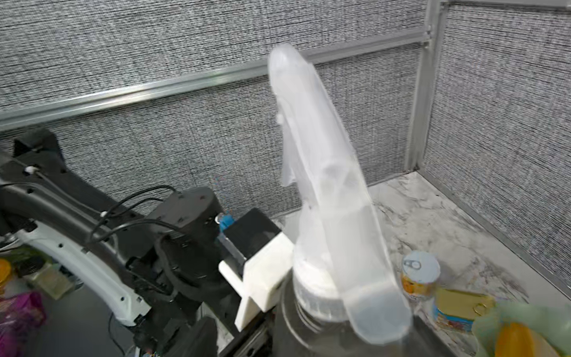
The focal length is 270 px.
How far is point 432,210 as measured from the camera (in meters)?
0.705

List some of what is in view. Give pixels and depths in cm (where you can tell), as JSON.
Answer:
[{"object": "can", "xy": [419, 270], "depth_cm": 50.5}, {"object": "nozzle", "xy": [327, 198]}, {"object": "flat yellow tin", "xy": [460, 305], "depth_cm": 45.1}]

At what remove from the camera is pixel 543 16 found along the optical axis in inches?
17.43

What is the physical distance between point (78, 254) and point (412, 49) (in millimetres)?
824

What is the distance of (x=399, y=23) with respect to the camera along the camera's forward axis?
0.666m

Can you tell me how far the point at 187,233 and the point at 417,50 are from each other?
29.80 inches

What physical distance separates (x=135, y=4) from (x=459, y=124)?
780 millimetres

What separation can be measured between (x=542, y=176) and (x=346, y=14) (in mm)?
544

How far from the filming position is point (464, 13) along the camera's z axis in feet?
1.937

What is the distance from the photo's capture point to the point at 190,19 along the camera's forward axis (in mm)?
564

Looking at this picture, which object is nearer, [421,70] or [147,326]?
[147,326]

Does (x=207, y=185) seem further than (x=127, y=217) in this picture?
Yes

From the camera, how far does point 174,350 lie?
3.07 inches

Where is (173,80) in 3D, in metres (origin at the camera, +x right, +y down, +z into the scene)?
(-0.236, -0.195, 0.599)

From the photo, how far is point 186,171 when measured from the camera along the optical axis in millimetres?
719

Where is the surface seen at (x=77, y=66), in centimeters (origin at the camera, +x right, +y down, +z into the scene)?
(-40.0, -20.1, 56.1)

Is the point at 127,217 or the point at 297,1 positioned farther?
the point at 297,1

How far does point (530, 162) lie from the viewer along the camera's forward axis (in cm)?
51.8
